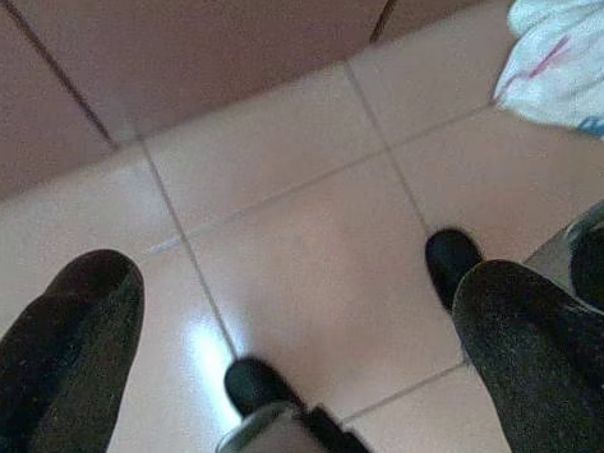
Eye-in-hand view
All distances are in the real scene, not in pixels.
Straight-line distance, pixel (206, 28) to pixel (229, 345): 376 mm.
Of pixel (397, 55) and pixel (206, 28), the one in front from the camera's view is pixel (206, 28).
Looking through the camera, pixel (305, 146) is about 683 mm away.
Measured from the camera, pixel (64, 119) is 506 mm away.
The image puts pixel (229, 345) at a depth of 648 mm.
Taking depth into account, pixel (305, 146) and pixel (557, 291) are 610 mm apart.
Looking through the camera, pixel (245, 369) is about 635 mm away.
